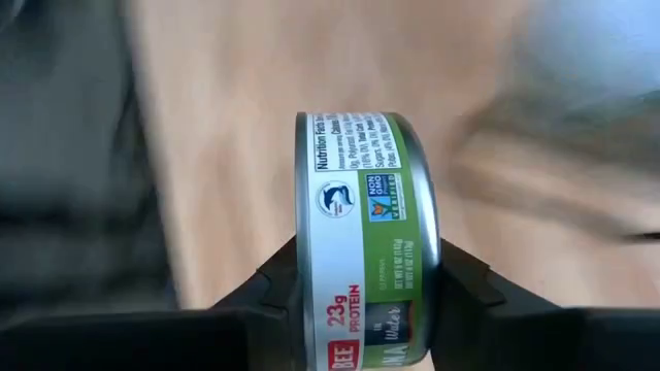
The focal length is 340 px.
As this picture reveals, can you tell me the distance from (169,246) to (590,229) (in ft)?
1.51

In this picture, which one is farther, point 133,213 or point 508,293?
point 133,213

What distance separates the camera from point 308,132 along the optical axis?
0.306ft

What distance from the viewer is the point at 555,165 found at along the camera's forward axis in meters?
0.35

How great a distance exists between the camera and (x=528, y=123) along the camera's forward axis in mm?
360

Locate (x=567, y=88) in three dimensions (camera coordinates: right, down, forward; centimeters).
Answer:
(25.1, -10.8, 36.0)

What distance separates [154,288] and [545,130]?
47.7 centimetres

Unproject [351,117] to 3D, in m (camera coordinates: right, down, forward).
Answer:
(0.004, -0.021, 0.100)

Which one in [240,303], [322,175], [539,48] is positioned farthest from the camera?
[539,48]

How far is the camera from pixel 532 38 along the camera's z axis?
37.4cm

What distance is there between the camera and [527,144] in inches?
14.04

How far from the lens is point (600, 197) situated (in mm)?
337

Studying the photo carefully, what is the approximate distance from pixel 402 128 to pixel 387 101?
1.005 feet

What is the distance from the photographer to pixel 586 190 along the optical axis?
340 millimetres

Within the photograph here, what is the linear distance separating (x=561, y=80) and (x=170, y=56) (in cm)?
47.8

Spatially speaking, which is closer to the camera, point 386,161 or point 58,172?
point 386,161

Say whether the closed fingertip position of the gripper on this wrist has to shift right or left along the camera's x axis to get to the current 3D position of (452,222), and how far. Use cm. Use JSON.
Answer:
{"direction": "right", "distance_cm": 11.3}

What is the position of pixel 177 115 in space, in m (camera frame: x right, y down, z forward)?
(-0.203, -0.091, 0.428)

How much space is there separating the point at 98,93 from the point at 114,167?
0.363 feet

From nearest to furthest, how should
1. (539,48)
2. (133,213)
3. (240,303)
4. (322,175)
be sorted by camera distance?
(240,303) → (322,175) → (539,48) → (133,213)

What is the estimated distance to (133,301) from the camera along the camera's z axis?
1.304ft

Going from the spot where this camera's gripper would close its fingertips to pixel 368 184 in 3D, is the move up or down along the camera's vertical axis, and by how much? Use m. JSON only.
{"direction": "up", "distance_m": 0.019}

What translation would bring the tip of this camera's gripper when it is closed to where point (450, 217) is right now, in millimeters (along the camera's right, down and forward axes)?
(111, 14, 248)

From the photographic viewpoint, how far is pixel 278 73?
416 millimetres

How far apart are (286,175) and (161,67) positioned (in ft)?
0.77

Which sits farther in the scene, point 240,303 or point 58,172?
point 58,172

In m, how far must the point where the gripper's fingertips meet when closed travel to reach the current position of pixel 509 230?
0.29
